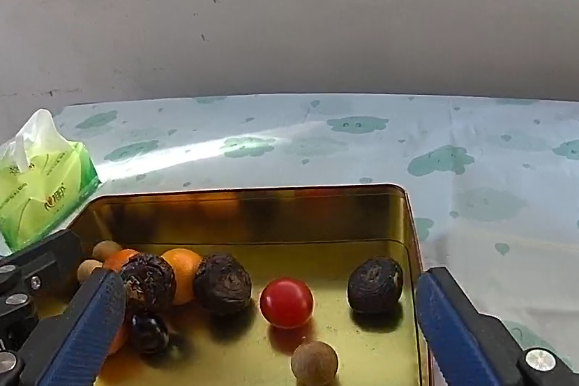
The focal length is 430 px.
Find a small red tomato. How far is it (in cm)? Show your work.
Position in the image: (285, 301)
Opposite edges: (259, 303), (313, 303)
Span in pixels = 313 - 259 = 54 px
Real span ≈ 3.1 cm
Distance = focal length * real span / span in pixels = 430 * 3.1 / 54 = 24.7 cm
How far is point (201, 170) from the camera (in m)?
0.43
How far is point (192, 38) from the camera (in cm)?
74.9
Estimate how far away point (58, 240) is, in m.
0.17
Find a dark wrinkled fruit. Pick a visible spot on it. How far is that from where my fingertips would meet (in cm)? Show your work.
Where the fingertips would meet: at (273, 276), depth ≈ 12.9 cm
Dark wrinkled fruit: at (223, 285), depth ≈ 24.8 cm
Ahead = object depth - fingertip depth = 24.8 - 12.9 = 11.9 cm
Right of the fingertips ≈ -2.9 cm
Down from the fingertips ≈ 4.0 cm
Distance = sqrt(ahead^2 + right^2 + down^2) = sqrt(11.9^2 + (-2.9)^2 + 4.0^2) = 12.9 cm
